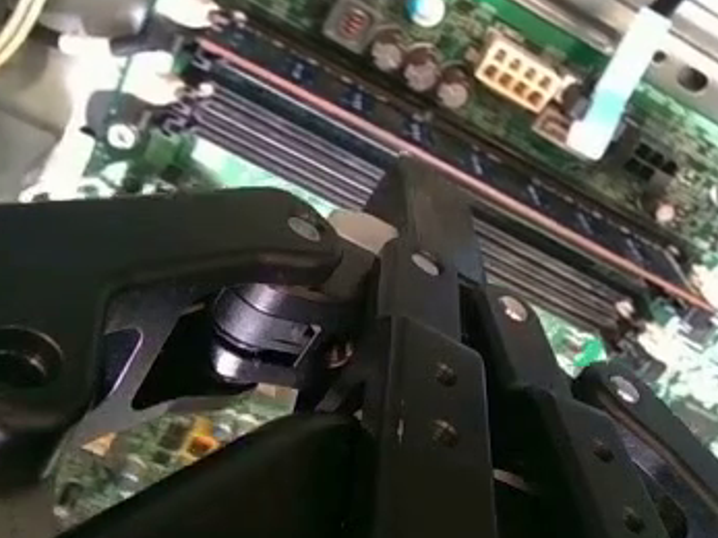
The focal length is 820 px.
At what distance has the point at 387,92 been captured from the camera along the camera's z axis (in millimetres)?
199

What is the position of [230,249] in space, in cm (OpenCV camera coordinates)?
(-1.5, -0.2, 9.9)

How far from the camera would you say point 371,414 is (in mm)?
84

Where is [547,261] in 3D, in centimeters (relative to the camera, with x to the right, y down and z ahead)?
(5.1, -0.2, 22.1)

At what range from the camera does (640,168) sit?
0.204 metres

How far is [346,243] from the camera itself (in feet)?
0.407

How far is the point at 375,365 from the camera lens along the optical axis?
93mm

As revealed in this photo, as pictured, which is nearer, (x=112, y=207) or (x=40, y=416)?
(x=40, y=416)

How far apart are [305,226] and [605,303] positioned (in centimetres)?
13.8

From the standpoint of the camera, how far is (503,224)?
218 mm

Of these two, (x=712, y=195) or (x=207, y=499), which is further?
(x=712, y=195)

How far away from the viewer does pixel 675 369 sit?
0.805 feet

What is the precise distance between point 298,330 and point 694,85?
15.3 centimetres

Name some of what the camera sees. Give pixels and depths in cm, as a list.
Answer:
- ram (557, 210): 19.5 cm

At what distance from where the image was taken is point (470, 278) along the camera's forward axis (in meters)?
0.126

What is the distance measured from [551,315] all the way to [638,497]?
0.152m

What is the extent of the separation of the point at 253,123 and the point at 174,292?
12.0cm

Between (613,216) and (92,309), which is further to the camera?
(613,216)
